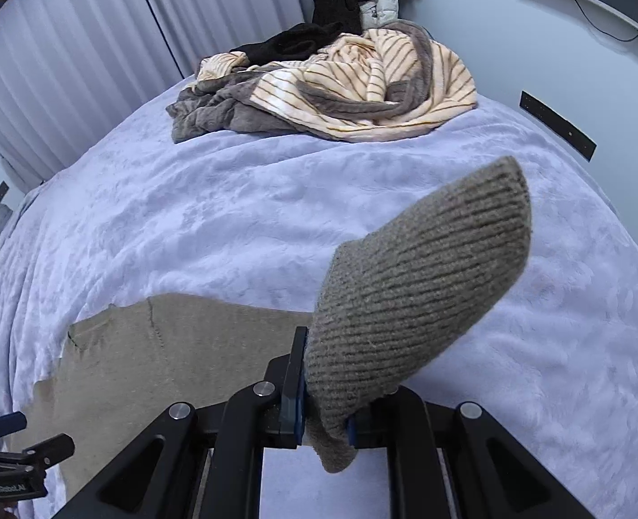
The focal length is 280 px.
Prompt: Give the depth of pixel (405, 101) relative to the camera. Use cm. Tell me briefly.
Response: Estimated at 35.2 cm.

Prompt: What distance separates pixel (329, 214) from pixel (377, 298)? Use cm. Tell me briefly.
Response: It's about 27.0 cm.

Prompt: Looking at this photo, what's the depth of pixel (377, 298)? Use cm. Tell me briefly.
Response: Looks like 6.3 cm.

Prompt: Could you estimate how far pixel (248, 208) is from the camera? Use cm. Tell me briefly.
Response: Depth: 35.2 cm.

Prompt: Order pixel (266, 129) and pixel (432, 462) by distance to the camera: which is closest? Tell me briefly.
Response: Pixel (432, 462) is in front.

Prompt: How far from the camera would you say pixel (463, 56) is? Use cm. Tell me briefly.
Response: The camera is 98.6 cm from pixel (463, 56).

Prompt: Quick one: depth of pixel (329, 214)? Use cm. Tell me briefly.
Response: 32.6 cm or so.

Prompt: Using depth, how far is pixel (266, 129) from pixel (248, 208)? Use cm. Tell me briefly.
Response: ~19.0 cm

